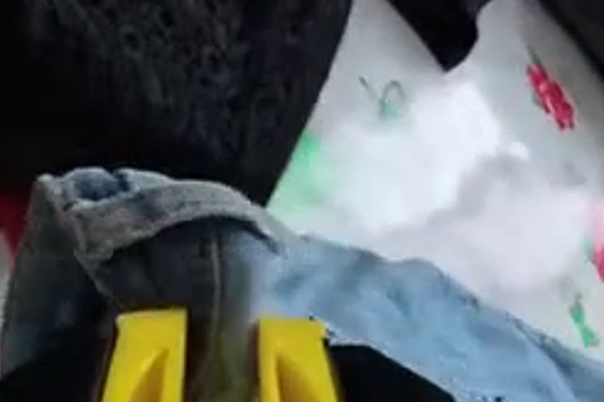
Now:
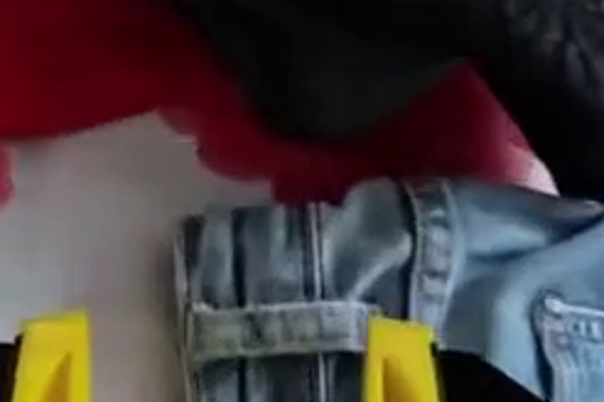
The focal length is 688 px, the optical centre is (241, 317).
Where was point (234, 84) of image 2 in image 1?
out of view
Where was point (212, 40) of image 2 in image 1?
out of view
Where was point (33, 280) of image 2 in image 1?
out of view
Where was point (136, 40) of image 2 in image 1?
out of view
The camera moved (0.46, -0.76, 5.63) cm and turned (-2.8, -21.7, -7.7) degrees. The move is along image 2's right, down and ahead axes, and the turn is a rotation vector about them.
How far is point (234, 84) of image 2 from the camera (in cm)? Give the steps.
In image 1: out of view, so can't triangulate
Depth by eye ~ 21.2 cm
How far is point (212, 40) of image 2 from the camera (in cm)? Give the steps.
In image 1: out of view, so can't triangulate
Depth by eye ~ 20.0 cm
